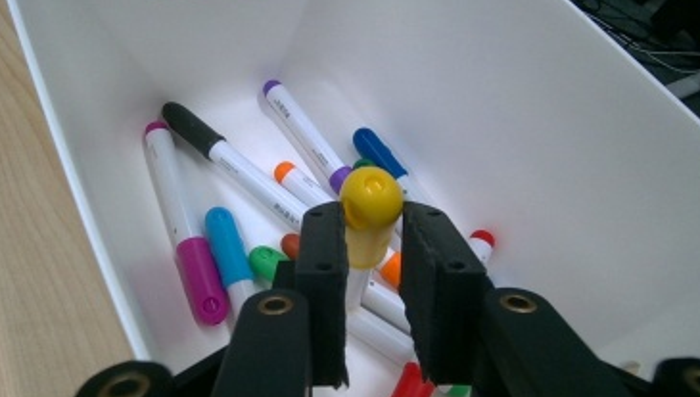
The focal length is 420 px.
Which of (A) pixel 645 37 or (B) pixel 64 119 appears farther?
(A) pixel 645 37

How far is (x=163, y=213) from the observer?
24.0 cm

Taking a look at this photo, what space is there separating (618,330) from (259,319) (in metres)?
0.195

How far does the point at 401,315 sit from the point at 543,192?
0.318 ft

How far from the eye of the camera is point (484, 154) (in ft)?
0.754

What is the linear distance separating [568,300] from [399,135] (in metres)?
0.141

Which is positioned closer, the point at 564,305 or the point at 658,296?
the point at 658,296

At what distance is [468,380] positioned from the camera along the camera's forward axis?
0.079 m

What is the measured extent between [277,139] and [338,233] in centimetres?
20.9

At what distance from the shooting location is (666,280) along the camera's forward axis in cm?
17.1

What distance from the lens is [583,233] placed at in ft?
0.638

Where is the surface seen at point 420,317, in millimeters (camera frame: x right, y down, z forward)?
(14, 24, 83)

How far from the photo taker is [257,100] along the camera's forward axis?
0.295 metres

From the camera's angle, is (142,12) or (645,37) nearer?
(142,12)

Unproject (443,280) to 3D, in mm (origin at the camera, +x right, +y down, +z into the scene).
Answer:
(16, 15, 74)

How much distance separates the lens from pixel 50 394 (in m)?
0.190

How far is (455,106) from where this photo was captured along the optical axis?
0.770ft

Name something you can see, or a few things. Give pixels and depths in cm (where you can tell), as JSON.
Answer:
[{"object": "white bin", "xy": [524, 100], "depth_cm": 19.8}, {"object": "yellow-capped marker", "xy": [369, 213]}]
